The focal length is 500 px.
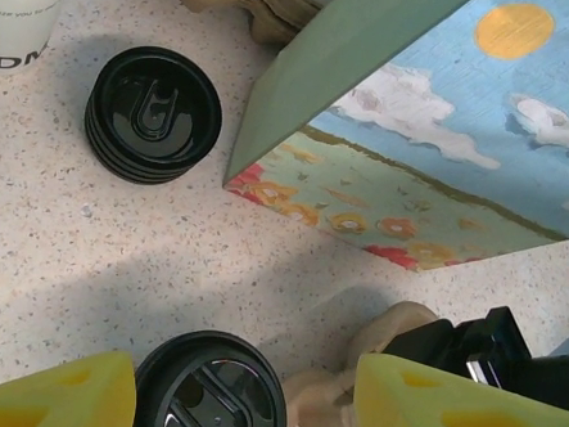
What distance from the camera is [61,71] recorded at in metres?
0.36

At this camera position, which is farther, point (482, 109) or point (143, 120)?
point (143, 120)

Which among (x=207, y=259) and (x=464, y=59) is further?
(x=207, y=259)

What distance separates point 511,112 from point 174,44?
10.98 inches

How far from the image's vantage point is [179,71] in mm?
346

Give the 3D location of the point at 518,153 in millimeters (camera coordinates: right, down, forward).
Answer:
(126, -33, 281)

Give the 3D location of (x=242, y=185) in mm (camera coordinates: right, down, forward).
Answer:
(-34, -22, 390)

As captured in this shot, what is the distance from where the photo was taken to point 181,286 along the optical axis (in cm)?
36.2

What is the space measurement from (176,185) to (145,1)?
16.7 centimetres

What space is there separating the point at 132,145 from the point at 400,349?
0.709 feet

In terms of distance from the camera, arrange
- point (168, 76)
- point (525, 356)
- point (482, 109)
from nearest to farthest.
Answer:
point (482, 109), point (525, 356), point (168, 76)

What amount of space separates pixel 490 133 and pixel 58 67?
11.74 inches

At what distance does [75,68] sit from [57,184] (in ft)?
0.31

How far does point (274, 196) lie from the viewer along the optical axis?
0.40 m

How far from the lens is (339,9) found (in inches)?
12.91

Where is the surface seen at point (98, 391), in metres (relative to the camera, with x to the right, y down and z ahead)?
(-0.027, 0.026, 0.072)

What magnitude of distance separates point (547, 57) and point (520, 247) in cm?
20.4

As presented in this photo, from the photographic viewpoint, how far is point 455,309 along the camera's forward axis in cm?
49.6

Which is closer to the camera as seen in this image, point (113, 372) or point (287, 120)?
point (113, 372)

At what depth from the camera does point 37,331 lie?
0.30 metres

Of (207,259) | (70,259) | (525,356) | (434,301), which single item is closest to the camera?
(525,356)

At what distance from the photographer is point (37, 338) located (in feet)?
1.00

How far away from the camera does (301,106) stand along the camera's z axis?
31.9 cm
